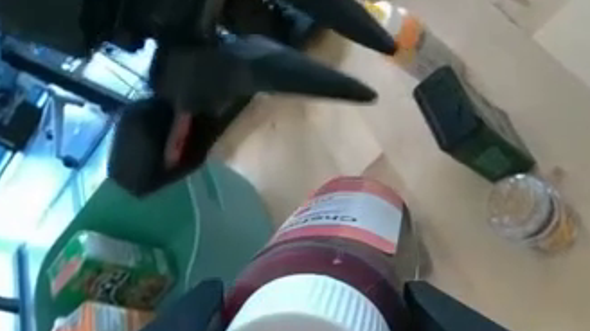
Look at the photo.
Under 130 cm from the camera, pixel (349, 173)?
yes
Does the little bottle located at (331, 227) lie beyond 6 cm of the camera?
yes
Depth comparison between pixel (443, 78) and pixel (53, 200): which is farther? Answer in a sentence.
Pixel (53, 200) is deeper.
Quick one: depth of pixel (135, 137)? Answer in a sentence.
The camera is 25.4 cm from pixel (135, 137).
